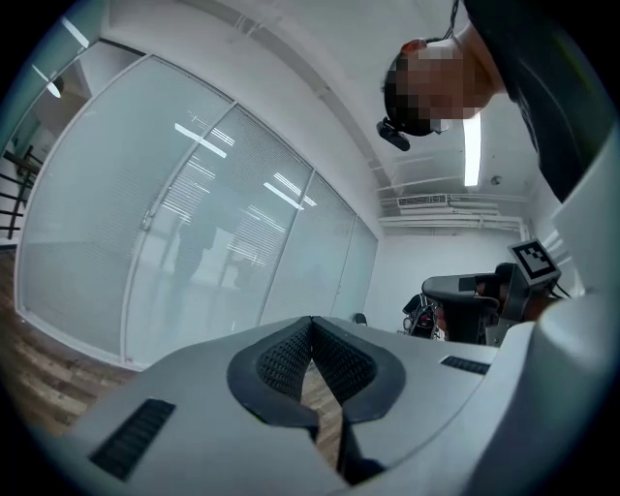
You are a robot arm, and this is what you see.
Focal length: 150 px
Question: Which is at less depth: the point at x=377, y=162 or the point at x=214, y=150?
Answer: The point at x=214, y=150.

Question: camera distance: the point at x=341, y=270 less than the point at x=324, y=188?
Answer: No.

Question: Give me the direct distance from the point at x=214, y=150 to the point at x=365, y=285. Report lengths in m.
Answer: Approx. 2.93m.

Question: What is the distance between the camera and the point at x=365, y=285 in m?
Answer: Approx. 2.67m.

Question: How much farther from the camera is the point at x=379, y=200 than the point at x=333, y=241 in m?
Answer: Approx. 1.13m.

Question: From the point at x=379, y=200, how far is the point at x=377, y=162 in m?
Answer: Approx. 0.84m.

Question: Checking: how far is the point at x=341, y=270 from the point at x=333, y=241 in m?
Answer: Approx. 0.46m.

